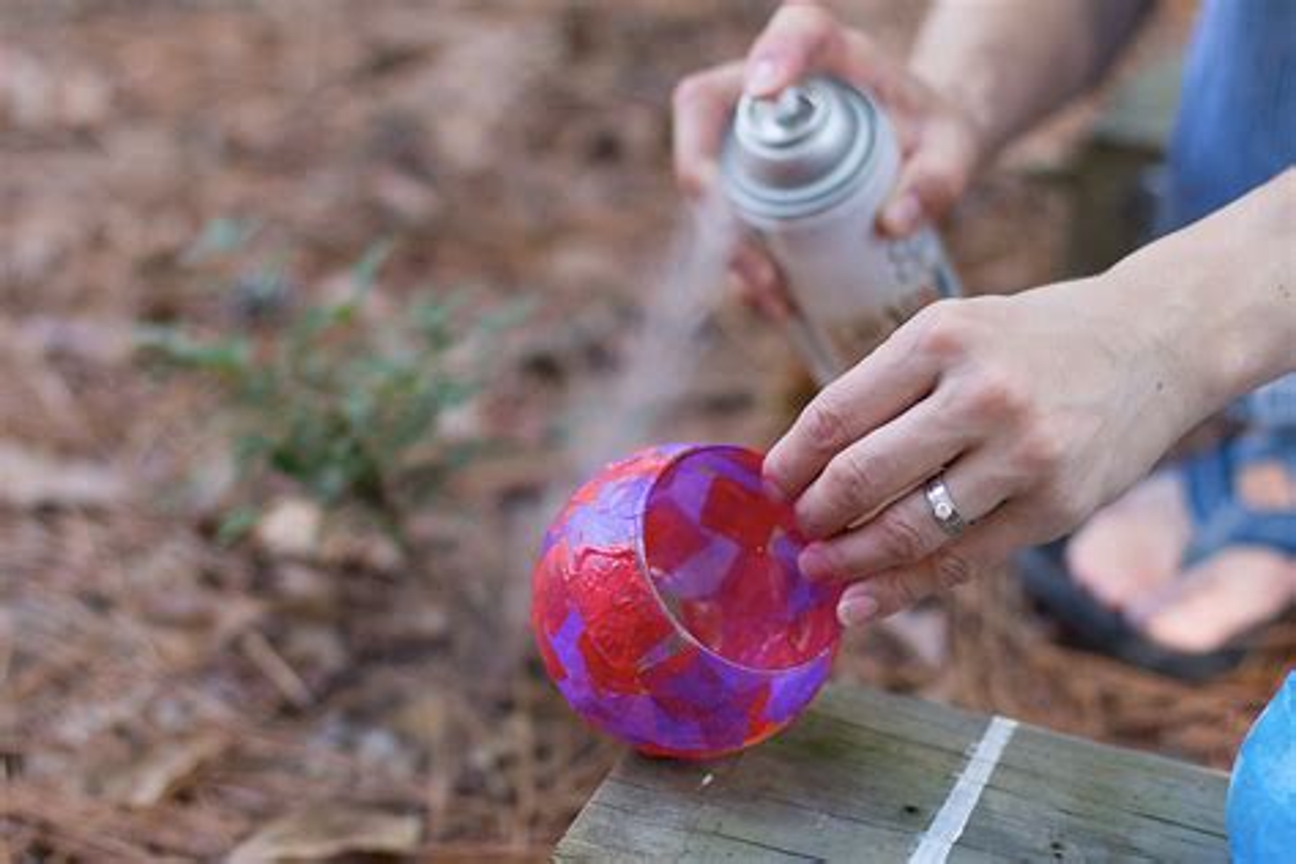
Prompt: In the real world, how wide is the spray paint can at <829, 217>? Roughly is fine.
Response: 60 millimetres

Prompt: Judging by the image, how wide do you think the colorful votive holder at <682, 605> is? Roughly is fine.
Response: Something like 100 millimetres.

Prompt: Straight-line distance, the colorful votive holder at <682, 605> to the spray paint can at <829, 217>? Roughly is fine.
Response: 171 millimetres or so.

